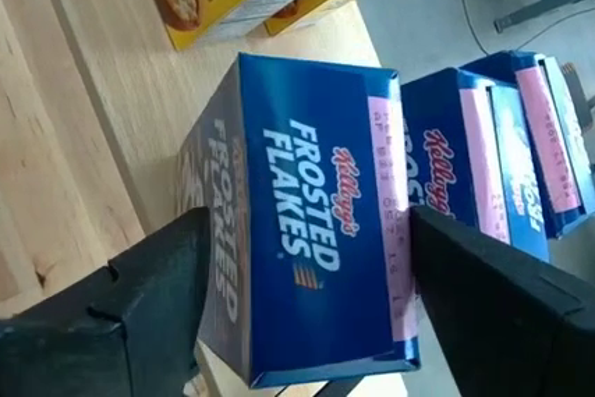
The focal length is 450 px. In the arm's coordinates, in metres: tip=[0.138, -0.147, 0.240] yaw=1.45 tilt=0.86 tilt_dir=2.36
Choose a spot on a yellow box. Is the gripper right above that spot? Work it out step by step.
Yellow box: pixel (301, 14)
Where the gripper would land: (316, 223)
Gap right in the image ≈ 0.063 m, after correcting for the viewing angle (in raw pixels, the point is left of the landing spot)
Gap up in the image ≈ 0.122 m
Image right, in the arm's axes = (cos(yaw), sin(yaw)) = (cos(1.45), sin(1.45)) = (0.121, 0.993)
Image up, in the arm's axes = (-sin(yaw), cos(yaw)) = (-0.993, 0.121)
Move = gap right * image right + gap up * image up = 0.063 * (0.121, 0.993) + 0.122 * (-0.993, 0.121) = (-0.114, 0.077) m
Goal = tip + move = (0.138, -0.147) + (-0.114, 0.077) = (0.024, -0.070) m
Length of the move = sqrt((-0.114)^2 + 0.077^2) = 0.138 m
Lined up (within 0.02 m)? 0.138 >= 0.02, so no
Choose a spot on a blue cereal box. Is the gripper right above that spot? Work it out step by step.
Blue cereal box: pixel (528, 70)
Where the gripper would land: (316, 223)
Gap right in the image ≈ 0.096 m
Gap up in the image ≈ 0.063 m
Image right, in the arm's axes = (cos(yaw), sin(yaw)) = (cos(1.45), sin(1.45)) = (0.121, 0.993)
Image up, in the arm's axes = (-sin(yaw), cos(yaw)) = (-0.993, 0.121)
Move = gap right * image right + gap up * image up = 0.096 * (0.121, 0.993) + 0.063 * (-0.993, 0.121) = (-0.051, 0.103) m
Goal = tip + move = (0.138, -0.147) + (-0.051, 0.103) = (0.087, -0.044) m
Length of the move = sqrt((-0.051)^2 + 0.103^2) = 0.115 m
Lined up (within 0.02 m)? 0.115 >= 0.02, so no
